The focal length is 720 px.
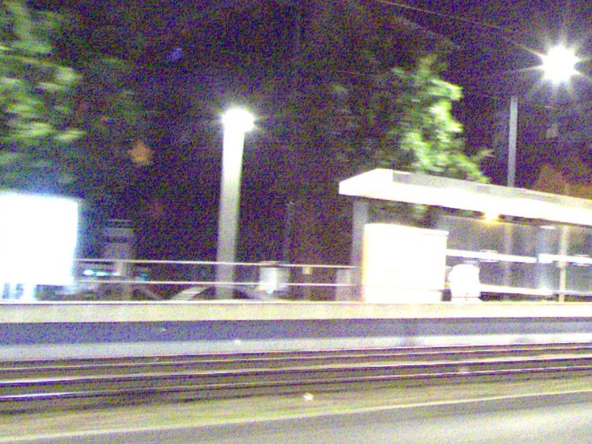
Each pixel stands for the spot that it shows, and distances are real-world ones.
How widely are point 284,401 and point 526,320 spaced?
498 inches

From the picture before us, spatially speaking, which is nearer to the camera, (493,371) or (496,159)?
(493,371)

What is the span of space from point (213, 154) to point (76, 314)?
136 feet

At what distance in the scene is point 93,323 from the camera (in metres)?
15.3

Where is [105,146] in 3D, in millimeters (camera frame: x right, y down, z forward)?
(-7376, -2790, 30298)

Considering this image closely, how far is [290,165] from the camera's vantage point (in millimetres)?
31145

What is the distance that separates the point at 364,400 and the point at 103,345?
864 centimetres

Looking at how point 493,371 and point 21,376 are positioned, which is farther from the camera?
point 493,371

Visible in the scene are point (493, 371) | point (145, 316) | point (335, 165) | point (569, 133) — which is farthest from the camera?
point (569, 133)

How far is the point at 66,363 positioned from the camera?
40.3 feet

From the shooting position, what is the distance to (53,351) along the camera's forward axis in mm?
14969

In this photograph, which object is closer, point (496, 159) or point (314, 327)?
point (314, 327)

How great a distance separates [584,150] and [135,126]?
5445 centimetres

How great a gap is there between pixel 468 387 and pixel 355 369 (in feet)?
9.67

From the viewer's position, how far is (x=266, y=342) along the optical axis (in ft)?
53.9

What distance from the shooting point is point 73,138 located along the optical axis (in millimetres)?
29473

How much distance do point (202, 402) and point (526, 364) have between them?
221 inches

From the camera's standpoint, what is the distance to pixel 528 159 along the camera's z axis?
77.0 m

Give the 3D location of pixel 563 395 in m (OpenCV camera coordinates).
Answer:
(3.20, 1.99, 8.20)

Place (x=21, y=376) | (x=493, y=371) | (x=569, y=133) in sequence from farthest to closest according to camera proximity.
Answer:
(x=569, y=133), (x=493, y=371), (x=21, y=376)

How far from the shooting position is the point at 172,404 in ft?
27.1

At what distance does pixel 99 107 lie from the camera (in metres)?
26.5

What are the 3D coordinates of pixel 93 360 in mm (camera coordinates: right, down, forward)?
(-3283, 2216, 12398)
